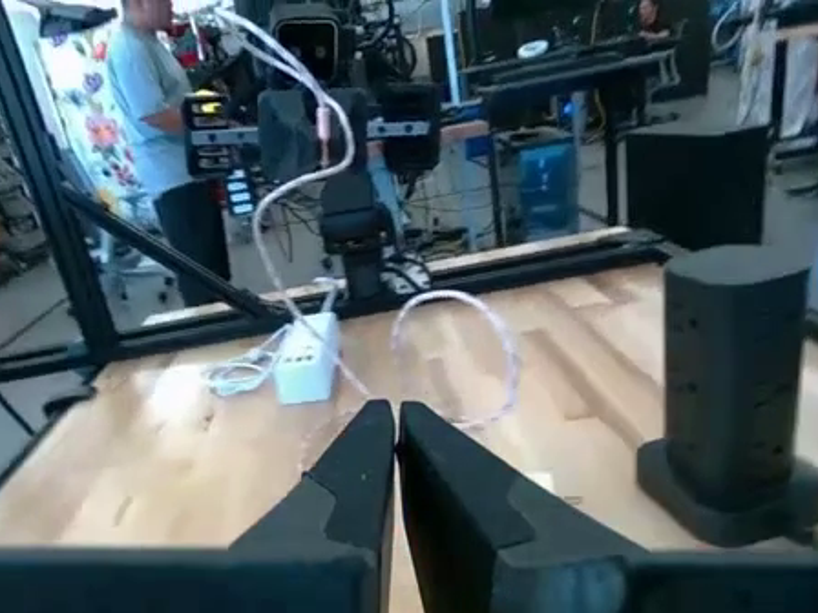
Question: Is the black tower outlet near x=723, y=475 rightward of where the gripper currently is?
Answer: Yes

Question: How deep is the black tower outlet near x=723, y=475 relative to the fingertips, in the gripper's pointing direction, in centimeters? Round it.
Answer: 17 cm

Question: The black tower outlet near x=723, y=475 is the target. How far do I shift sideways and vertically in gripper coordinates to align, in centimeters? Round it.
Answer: 19 cm to the right / 13 cm down

